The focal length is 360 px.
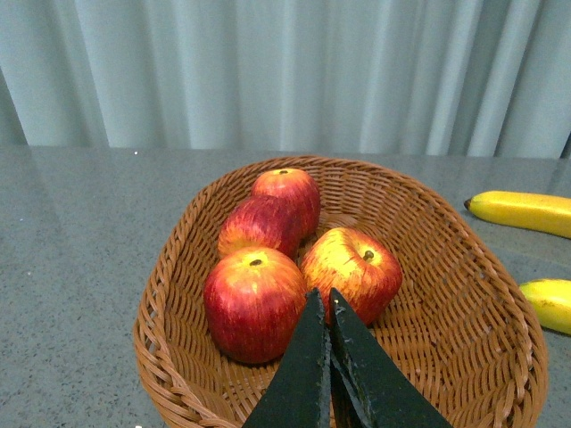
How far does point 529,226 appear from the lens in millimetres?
403

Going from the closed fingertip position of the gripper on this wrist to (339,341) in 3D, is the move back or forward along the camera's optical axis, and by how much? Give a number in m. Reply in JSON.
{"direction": "back", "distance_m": 0.025}

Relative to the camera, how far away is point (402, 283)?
305mm

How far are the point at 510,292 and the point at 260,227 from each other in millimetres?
169

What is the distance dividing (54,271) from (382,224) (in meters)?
0.322

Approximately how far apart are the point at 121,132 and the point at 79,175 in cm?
12.5

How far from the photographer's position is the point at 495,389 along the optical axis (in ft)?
0.577

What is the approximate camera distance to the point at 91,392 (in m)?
0.224

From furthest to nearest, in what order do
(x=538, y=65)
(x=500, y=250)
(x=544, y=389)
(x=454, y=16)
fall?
(x=538, y=65)
(x=454, y=16)
(x=500, y=250)
(x=544, y=389)

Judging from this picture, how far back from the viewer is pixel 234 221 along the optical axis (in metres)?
0.274

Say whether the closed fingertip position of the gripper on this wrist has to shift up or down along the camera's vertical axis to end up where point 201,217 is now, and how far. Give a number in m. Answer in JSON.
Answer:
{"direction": "up", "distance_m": 0.023}

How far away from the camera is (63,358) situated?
246 millimetres

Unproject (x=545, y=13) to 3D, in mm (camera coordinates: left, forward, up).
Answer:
(-389, 528, 307)

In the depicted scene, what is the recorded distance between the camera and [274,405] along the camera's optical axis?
60mm

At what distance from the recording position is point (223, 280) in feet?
0.704

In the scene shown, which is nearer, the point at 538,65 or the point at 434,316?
the point at 434,316

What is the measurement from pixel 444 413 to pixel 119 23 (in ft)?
2.089

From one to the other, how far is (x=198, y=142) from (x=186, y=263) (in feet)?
1.350

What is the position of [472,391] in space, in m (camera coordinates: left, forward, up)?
(-0.103, 0.194, -0.095)

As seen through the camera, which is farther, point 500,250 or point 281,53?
point 281,53

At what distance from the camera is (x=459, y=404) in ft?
0.646

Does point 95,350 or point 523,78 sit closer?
point 95,350

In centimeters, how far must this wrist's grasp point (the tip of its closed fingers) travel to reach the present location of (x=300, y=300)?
12.2

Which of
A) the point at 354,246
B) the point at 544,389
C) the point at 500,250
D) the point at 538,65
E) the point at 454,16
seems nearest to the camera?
the point at 544,389

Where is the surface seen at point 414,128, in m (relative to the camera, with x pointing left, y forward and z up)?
(-0.227, 0.622, 0.158)

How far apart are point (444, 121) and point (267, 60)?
0.310 meters

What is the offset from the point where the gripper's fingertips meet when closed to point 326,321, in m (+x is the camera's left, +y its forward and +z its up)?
(-0.001, -0.014, -0.004)
